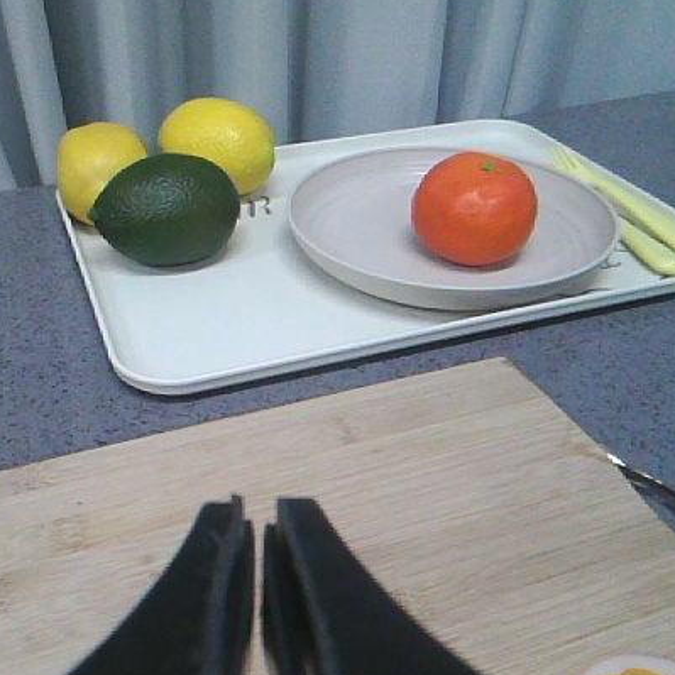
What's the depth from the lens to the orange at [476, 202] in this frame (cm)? Approximately 46.8cm.
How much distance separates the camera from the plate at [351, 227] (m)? Approximately 0.553m.
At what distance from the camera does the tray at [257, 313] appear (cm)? Approximately 46.7cm.
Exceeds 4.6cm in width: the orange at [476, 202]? Yes.
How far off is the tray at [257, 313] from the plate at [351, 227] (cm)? Approximately 12.3cm.
